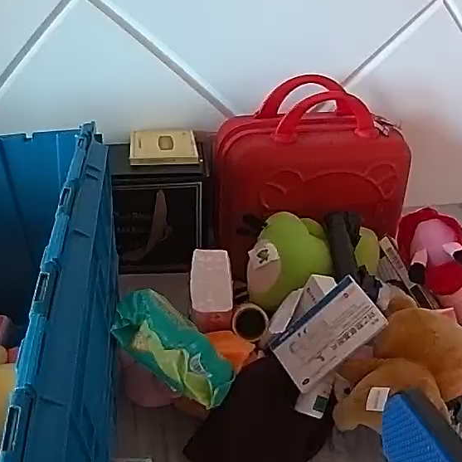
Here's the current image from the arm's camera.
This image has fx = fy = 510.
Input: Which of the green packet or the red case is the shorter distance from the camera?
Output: the green packet
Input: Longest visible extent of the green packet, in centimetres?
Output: 14.9 centimeters
